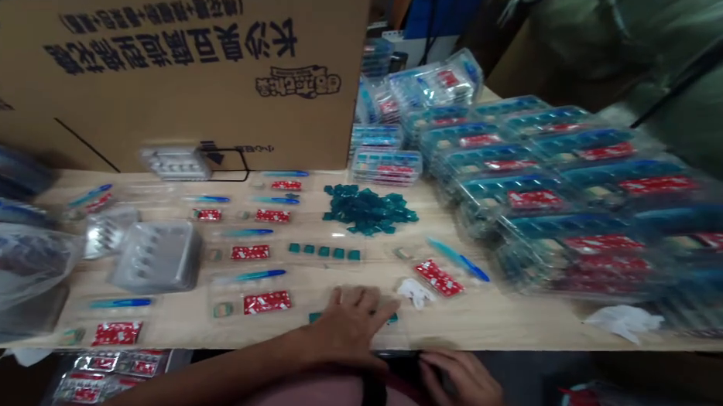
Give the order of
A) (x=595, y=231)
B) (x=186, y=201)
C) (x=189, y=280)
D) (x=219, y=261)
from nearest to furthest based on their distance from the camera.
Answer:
(x=189, y=280) < (x=219, y=261) < (x=595, y=231) < (x=186, y=201)

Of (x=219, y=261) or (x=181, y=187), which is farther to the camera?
(x=181, y=187)

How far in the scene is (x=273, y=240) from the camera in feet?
1.45

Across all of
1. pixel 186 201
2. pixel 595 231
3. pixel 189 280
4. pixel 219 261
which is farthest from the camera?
pixel 186 201

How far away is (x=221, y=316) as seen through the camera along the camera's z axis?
311mm

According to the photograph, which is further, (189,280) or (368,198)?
(368,198)

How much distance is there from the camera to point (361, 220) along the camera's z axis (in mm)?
518

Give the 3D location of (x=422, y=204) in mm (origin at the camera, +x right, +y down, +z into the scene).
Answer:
(123, 9, 597)

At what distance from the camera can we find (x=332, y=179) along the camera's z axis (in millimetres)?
625

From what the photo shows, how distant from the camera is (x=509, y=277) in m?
0.45

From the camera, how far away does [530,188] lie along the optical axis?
502 millimetres

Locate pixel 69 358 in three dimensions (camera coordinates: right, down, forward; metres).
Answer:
(-1.204, 0.866, 0.627)

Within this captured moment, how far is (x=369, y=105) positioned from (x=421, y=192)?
1.068ft

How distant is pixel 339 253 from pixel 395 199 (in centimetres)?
21.3

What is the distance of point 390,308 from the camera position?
360 mm

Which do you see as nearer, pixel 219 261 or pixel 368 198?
pixel 219 261

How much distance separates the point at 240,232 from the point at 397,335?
1.169 ft

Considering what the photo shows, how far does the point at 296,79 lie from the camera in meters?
0.43

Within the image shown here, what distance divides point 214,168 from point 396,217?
469mm

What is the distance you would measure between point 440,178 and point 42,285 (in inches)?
29.59

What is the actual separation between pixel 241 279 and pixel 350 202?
0.981 feet

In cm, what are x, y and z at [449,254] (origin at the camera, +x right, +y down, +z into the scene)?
(14.6, 12.4, 48.3)

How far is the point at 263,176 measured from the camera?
59.6 cm
